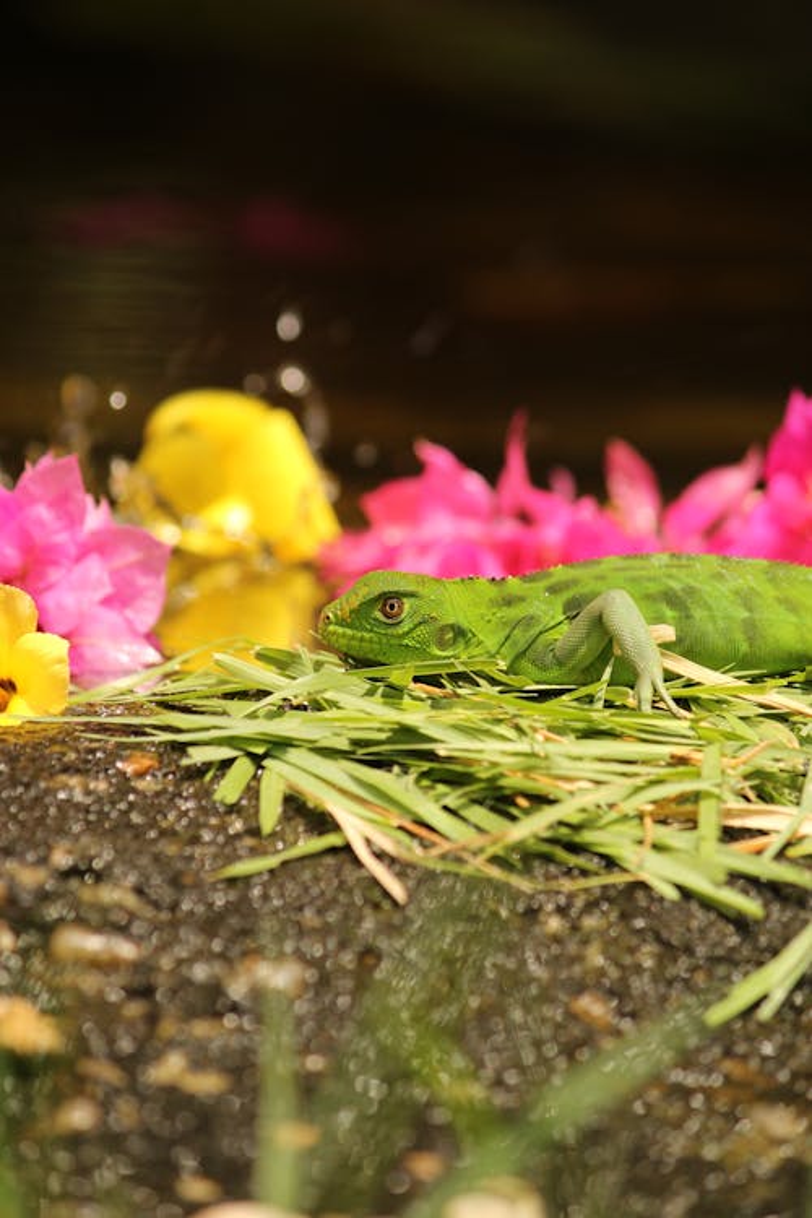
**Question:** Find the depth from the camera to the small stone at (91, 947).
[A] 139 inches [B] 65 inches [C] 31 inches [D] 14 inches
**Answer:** D

